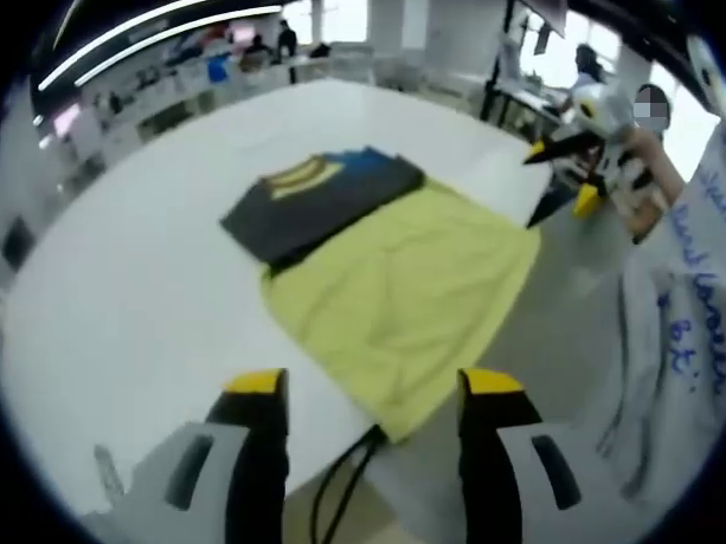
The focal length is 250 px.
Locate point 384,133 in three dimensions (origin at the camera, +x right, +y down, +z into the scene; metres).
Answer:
(0.051, -0.347, 0.560)

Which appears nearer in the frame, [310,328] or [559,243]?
[310,328]

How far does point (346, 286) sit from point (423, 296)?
8.8cm

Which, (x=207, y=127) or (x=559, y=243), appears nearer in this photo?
(x=559, y=243)

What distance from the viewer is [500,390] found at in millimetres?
83

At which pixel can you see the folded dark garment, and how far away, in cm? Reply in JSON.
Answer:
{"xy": [320, 202], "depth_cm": 37.2}

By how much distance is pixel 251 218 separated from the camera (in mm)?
350

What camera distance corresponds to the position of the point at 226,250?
1.037 feet

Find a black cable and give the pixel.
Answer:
[357, 474]

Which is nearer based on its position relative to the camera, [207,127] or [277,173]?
[277,173]

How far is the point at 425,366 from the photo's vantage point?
0.229 m

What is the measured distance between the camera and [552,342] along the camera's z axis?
0.741 feet

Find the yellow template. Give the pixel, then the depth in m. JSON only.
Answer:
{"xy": [409, 291], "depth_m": 0.283}

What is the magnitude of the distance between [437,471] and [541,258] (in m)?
0.310

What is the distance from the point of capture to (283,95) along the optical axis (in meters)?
0.836

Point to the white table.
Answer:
(136, 297)

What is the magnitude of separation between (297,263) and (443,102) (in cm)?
407.9

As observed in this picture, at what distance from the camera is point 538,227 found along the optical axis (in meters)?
0.334

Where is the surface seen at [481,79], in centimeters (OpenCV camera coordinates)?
(116.3, -191.0, 174.9)

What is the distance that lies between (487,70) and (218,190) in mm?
4665

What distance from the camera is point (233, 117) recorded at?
26.76 inches
